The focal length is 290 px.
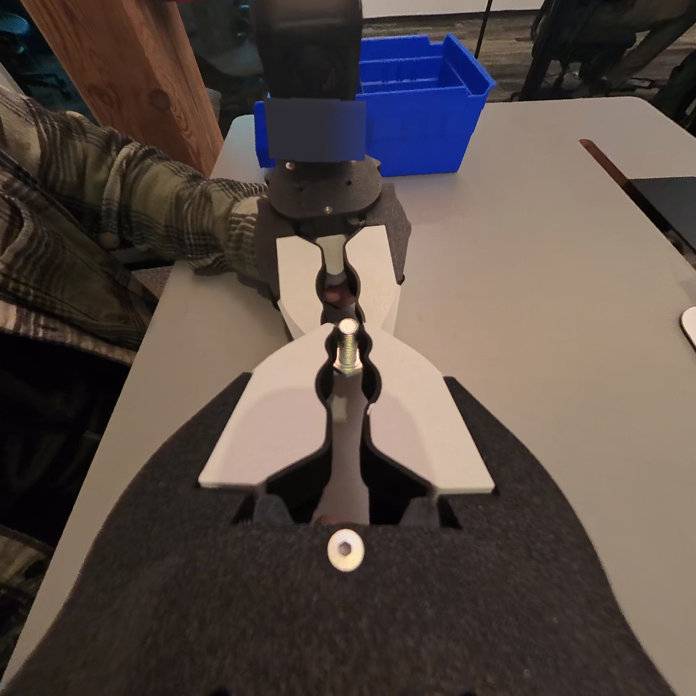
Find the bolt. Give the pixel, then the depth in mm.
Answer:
[348,348], 137 mm

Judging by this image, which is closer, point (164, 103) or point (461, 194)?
point (461, 194)

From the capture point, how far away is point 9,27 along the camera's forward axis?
2297mm

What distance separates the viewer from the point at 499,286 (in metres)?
0.31

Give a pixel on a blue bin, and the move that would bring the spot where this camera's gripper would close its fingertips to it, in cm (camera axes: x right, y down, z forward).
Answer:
[414,113], offset (8.1, -27.6, 21.1)

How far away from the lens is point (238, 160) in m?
0.47

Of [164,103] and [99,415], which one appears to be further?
[164,103]

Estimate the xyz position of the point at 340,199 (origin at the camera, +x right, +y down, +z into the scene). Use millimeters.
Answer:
(-5, -92, 181)

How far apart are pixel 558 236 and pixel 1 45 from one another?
418.9cm

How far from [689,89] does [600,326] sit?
8.566ft

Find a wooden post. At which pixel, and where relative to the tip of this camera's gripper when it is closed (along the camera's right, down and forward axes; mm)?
(132,75), offset (-382, -473, 373)

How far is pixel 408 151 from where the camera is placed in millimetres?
396

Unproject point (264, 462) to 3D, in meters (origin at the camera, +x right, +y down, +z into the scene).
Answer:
(-0.019, 0.026, 0.067)

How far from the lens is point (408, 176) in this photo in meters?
0.43

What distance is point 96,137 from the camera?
299mm

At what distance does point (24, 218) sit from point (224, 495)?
0.34 meters

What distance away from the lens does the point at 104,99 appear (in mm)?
546

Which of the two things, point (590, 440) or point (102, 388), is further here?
point (102, 388)

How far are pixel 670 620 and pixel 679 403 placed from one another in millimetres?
157

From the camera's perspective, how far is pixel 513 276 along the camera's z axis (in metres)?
0.32
